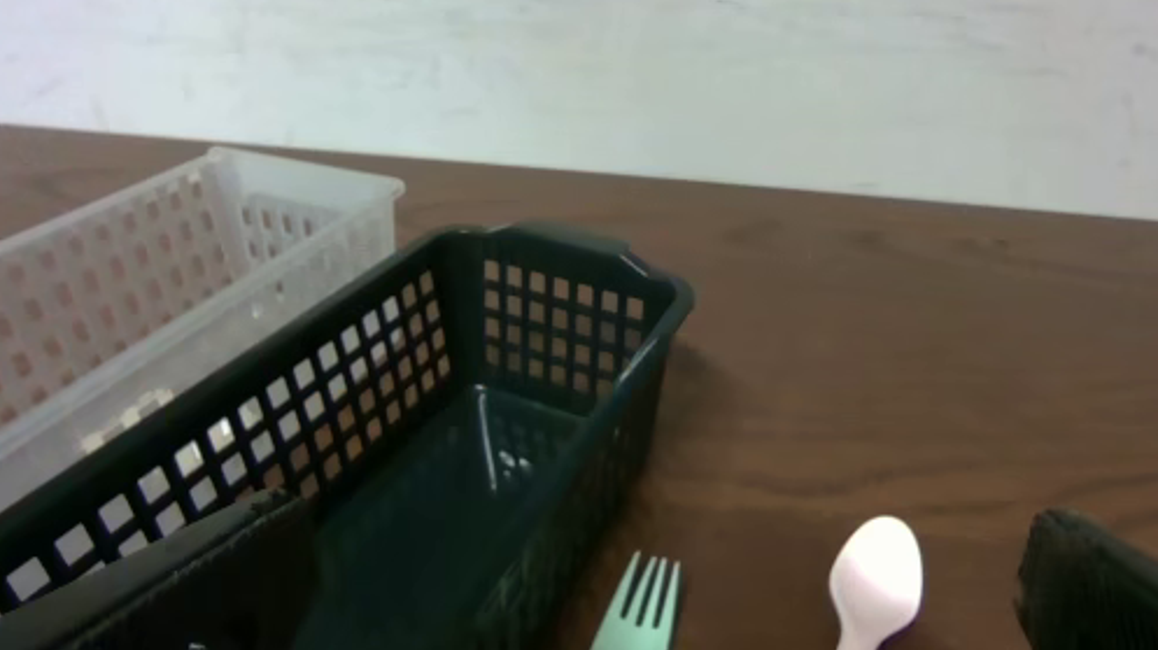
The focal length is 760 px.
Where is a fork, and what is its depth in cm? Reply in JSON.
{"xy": [630, 648], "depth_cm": 26.4}
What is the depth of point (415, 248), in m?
0.325
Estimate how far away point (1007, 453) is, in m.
0.360
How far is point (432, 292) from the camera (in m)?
0.339
